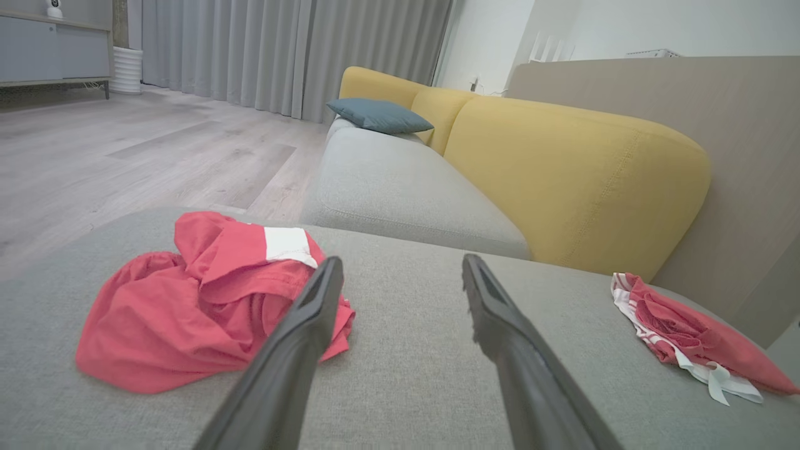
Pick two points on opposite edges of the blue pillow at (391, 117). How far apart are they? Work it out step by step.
True size ≈ 63.8 cm
Edge pixels: (328, 105), (433, 126)
Size in pixels = sqrt((433 - 328)^2 + (126 - 105)^2) = 107 px
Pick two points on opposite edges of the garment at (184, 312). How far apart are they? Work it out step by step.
True size ≈ 15.8 cm
Edge pixels: (128, 389), (250, 223)
Size in pixels = sqrt((250 - 128)^2 + (389 - 223)^2) = 206 px
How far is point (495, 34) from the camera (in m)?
2.02
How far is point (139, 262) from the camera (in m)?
0.26
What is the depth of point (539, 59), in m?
1.70
